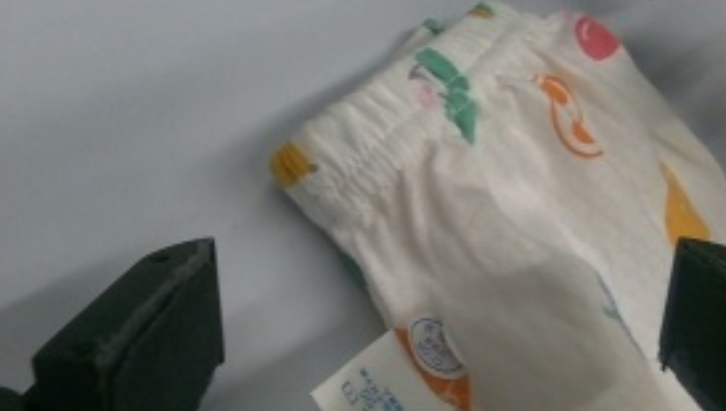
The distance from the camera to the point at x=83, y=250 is 11.7 cm.
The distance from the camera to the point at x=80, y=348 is 6.1 cm.
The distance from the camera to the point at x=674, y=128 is 17.6 cm.
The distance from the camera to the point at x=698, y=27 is 26.7 cm.
